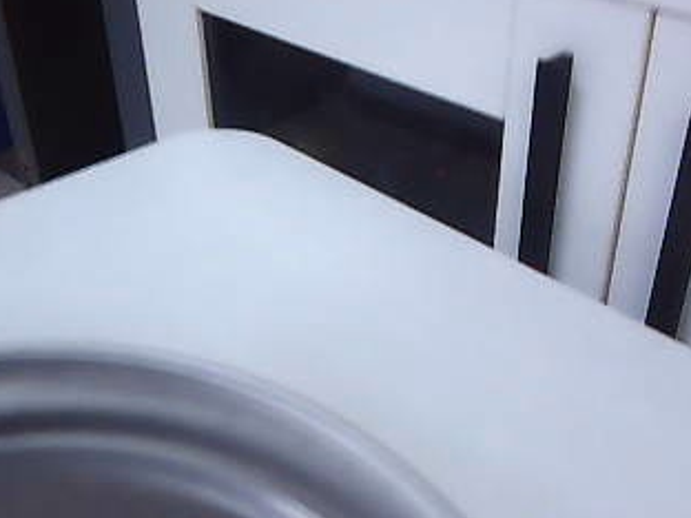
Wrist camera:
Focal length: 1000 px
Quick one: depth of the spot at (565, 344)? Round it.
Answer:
Looks like 45 cm.
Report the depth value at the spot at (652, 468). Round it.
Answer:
About 38 cm from the camera.
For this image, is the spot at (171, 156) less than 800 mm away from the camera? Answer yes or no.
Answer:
yes
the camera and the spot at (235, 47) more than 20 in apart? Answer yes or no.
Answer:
yes
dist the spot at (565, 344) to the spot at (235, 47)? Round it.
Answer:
34 cm or so.
